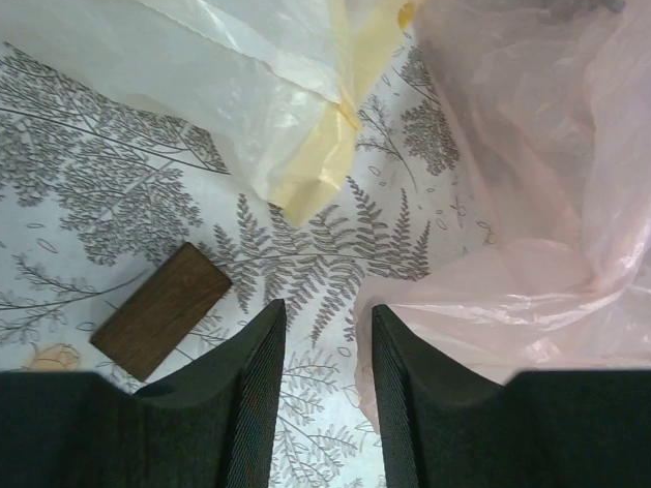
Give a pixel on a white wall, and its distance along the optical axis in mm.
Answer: I can't tell, because I don't see any white wall.
How far off is the surface at 386,321 from whoever took this picture?
Answer: 120 millimeters
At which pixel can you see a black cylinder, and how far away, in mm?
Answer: There isn't a black cylinder in this view.
Range to the surface at 30,52?
Answer: 174 millimeters
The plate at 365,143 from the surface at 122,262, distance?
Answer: I don't see the plate anywhere in the frame.
Tell me the distance between the whitish bag at 314,165 and the surface at 425,120.
Answer: 127 millimeters
